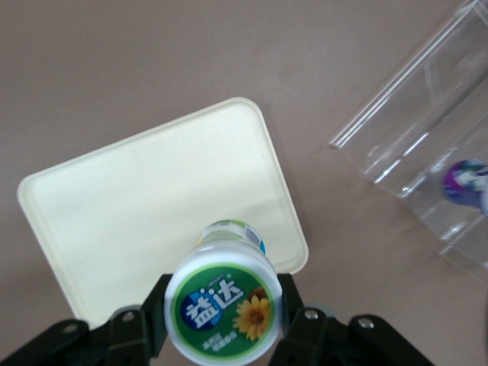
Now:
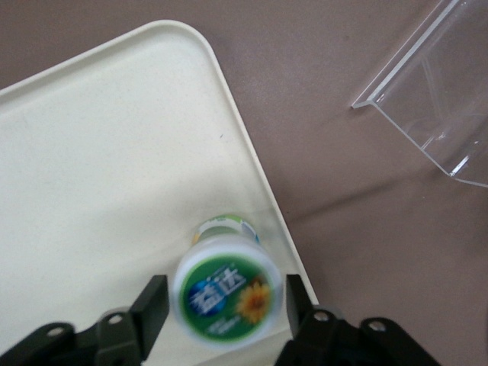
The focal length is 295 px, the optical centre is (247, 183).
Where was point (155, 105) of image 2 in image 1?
[229, 137]
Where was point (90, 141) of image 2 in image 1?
[194, 153]
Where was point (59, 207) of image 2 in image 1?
[175, 186]
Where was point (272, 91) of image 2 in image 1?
[289, 134]
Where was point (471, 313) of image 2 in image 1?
[388, 256]
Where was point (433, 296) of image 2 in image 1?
[368, 246]
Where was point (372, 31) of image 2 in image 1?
[343, 106]
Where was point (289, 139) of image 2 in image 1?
[296, 159]
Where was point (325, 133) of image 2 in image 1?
[315, 156]
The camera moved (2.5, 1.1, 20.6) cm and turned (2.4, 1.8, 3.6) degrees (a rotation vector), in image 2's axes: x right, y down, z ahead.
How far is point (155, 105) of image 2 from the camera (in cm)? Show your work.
In image 1: (229, 137)
Lens distortion: small
With the camera's turn undone = (229, 137) rotated by (-2.4, -1.8, -3.6) degrees = (217, 151)
Shift in x = 217 − 155 = 62 px
Pixels from centre = 217 − 247 = -30 px
Depth = (focal length × move right − pixels from centre × move ahead) / shift = (295 × 2.5 − (-30) × 20.6) / 62 = (737.5 − (-618)) / 62 = 1355.5 / 62 = 21.9 cm
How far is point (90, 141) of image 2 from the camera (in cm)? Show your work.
In image 1: (194, 153)
Lens distortion: small
With the camera's turn undone = (194, 153) rotated by (-2.4, -1.8, -3.6) degrees = (183, 169)
Shift in x = 183 − 90 = 93 px
Pixels from centre = 183 − 247 = -64 px
Depth = (focal length × move right − pixels from centre × move ahead) / shift = (295 × 2.5 − (-64) × 20.6) / 93 = (737.5 − (-1318.4)) / 93 = 2055.9 / 93 = 22.1 cm
